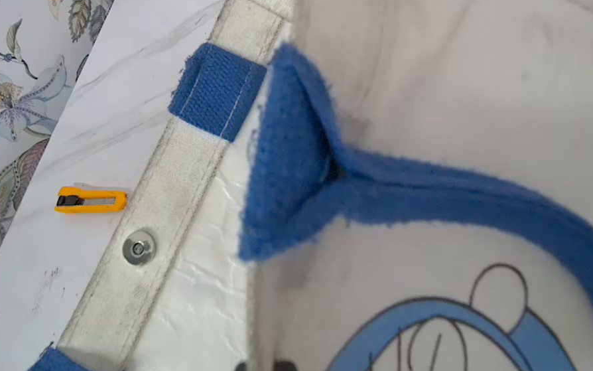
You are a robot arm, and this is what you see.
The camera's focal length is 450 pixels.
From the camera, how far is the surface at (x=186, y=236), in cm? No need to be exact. 17 centimetres.
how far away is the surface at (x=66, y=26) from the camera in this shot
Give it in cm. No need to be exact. 75 centimetres.
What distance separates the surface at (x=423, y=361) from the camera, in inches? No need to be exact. 5 inches.
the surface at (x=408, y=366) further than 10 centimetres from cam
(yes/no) Yes.
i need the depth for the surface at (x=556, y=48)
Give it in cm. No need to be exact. 13 centimetres.
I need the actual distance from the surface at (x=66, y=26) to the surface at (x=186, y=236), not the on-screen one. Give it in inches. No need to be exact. 30 inches.
